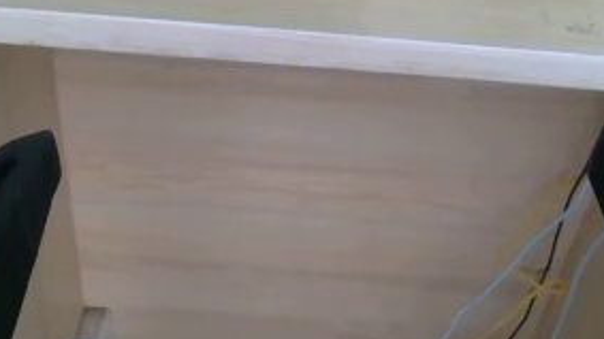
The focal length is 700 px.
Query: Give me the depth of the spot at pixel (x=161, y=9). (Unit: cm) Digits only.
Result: 32.6
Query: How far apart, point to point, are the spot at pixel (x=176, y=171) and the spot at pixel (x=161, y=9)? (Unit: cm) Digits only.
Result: 60.5
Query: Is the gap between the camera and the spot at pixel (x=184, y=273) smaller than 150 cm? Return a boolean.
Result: True
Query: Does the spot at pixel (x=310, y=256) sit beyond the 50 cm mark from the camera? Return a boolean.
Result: True
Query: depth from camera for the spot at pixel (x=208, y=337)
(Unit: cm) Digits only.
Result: 113.2
